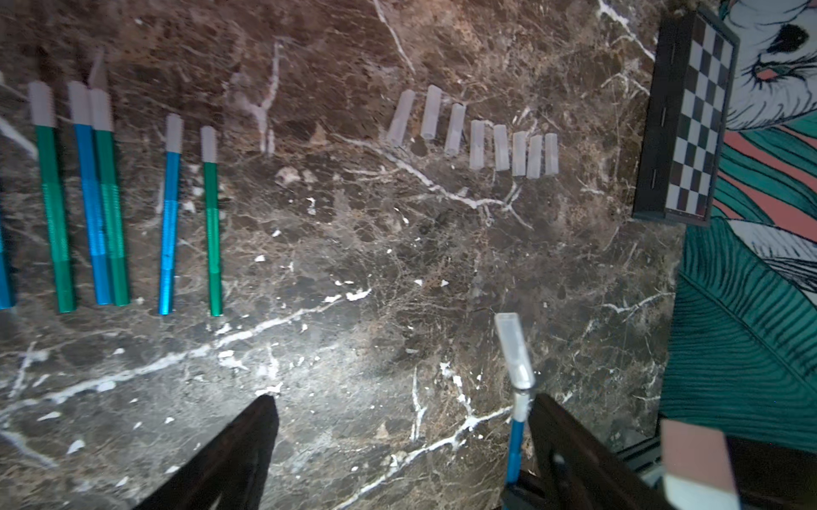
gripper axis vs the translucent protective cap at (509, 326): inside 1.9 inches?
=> nope
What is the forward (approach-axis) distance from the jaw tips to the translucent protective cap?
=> around 2.4 inches
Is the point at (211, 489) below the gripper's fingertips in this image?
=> yep
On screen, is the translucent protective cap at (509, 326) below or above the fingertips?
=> above
